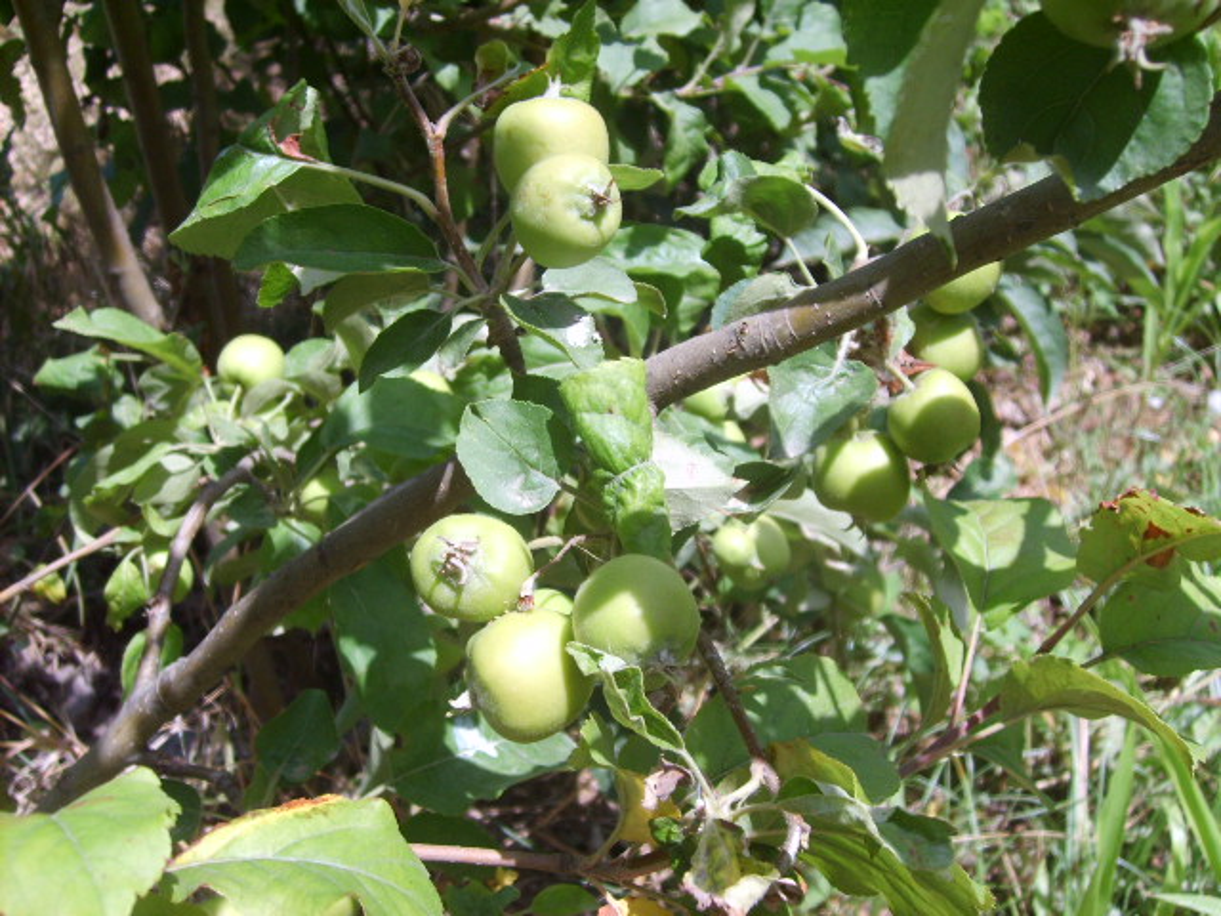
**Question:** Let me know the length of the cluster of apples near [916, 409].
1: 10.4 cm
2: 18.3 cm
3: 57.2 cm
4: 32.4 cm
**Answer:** 1

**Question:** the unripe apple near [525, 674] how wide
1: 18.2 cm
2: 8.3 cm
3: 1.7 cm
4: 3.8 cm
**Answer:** 4

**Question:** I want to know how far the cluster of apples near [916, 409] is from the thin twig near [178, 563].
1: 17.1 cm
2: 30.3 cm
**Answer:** 2

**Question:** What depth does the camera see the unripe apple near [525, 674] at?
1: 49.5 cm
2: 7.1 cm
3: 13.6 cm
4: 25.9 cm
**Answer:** 1

